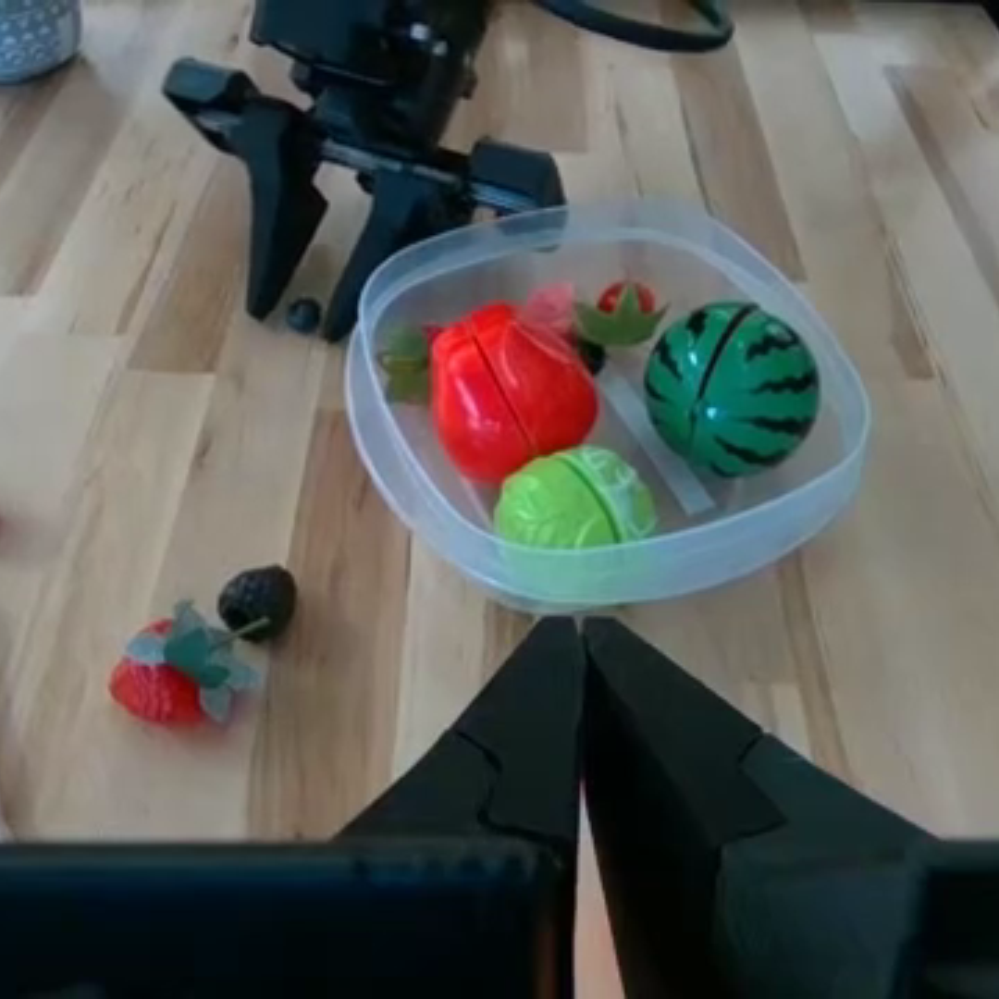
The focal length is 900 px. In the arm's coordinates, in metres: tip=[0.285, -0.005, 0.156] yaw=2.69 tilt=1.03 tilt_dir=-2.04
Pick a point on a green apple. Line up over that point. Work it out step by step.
Green apple: pixel (575, 498)
Going straight down, the gripper lands at: (532, 977)
Offset right in the image: about 0.013 m
Offset up in the image: about 0.129 m
Image right, in the arm's axes = (cos(yaw), sin(yaw)) = (cos(2.69), sin(2.69)) = (-0.900, 0.436)
Image up, in the arm's axes = (-sin(yaw), cos(yaw)) = (-0.436, -0.900)
Move = offset right * image right + offset up * image up = 0.013 * (-0.900, 0.436) + 0.129 * (-0.436, -0.900) = (-0.068, -0.110) m
New position = tip + move = (0.285, -0.005) + (-0.068, -0.110) = (0.217, -0.115) m
Length of the move = sqrt((-0.068)^2 + (-0.110)^2) = 0.129 m
Already lined up (within 0.02 m)? 0.129 >= 0.02, so no
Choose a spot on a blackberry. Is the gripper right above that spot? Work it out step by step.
Blackberry: pixel (259, 598)
Going straight down, the gripper lands at: (532, 977)
Offset right in the image: about -0.089 m
Offset up in the image: about 0.108 m
Image right, in the arm's axes = (cos(yaw), sin(yaw)) = (cos(2.69), sin(2.69)) = (-0.900, 0.436)
Image up, in the arm's axes = (-sin(yaw), cos(yaw)) = (-0.436, -0.900)
Move = offset right * image right + offset up * image up = -0.089 * (-0.900, 0.436) + 0.108 * (-0.436, -0.900) = (0.033, -0.136) m
New position = tip + move = (0.285, -0.005) + (0.033, -0.136) = (0.318, -0.141) m
Length of the move = sqrt(0.033^2 + (-0.136)^2) = 0.140 m
Lined up (within 0.02 m)? 0.140 >= 0.02, so no
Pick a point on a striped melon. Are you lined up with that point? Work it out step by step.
Striped melon: pixel (733, 387)
Going straight down, the gripper lands at: (532, 977)
Offset right in the image: about 0.067 m
Offset up in the image: about 0.167 m
Image right, in the arm's axes = (cos(yaw), sin(yaw)) = (cos(2.69), sin(2.69)) = (-0.900, 0.436)
Image up, in the arm's axes = (-sin(yaw), cos(yaw)) = (-0.436, -0.900)
Move = offset right * image right + offset up * image up = 0.067 * (-0.900, 0.436) + 0.167 * (-0.436, -0.900) = (-0.133, -0.121) m
New position = tip + move = (0.285, -0.005) + (-0.133, -0.121) = (0.152, -0.126) m
Length of the move = sqrt((-0.133)^2 + (-0.121)^2) = 0.180 m
Lined up (within 0.02 m)? 0.180 >= 0.02, so no
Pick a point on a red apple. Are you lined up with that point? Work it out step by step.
Red apple: pixel (511, 387)
Going straight down, the gripper lands at: (532, 977)
Offset right in the image: about -0.008 m
Offset up in the image: about 0.170 m
Image right, in the arm's axes = (cos(yaw), sin(yaw)) = (cos(2.69), sin(2.69)) = (-0.900, 0.436)
Image up, in the arm's axes = (-sin(yaw), cos(yaw)) = (-0.436, -0.900)
Move = offset right * image right + offset up * image up = -0.008 * (-0.900, 0.436) + 0.170 * (-0.436, -0.900) = (-0.067, -0.156) m
New position = tip + move = (0.285, -0.005) + (-0.067, -0.156) = (0.218, -0.161) m
Length of the move = sqrt((-0.067)^2 + (-0.156)^2) = 0.170 m
Lined up (within 0.02 m)? 0.170 >= 0.02, so no
